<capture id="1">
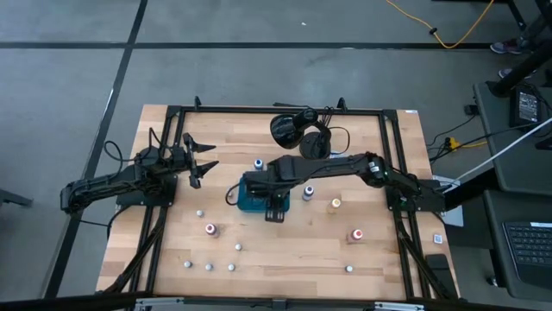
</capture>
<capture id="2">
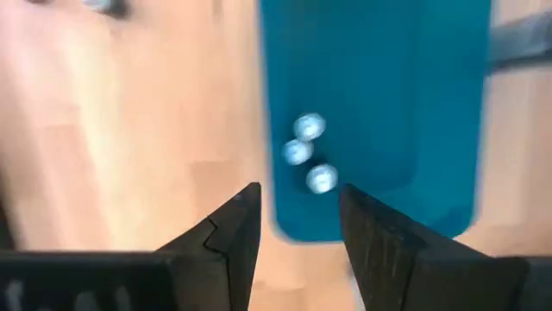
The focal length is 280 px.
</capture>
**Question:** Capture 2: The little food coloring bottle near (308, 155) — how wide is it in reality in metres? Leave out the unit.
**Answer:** 0.024

